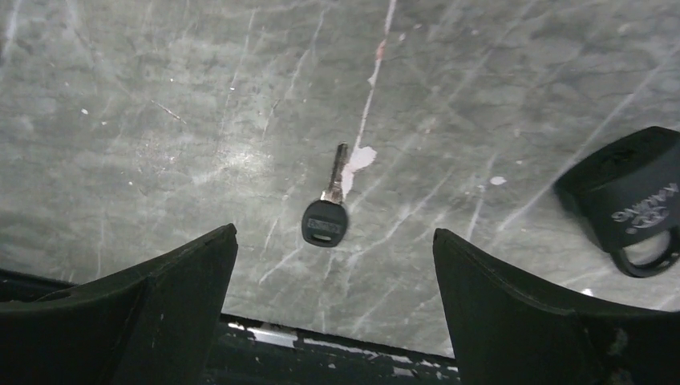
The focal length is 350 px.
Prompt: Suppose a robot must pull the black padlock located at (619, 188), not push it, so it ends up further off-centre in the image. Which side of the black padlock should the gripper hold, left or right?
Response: Right

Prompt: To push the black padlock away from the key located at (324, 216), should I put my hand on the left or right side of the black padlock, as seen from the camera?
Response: Left

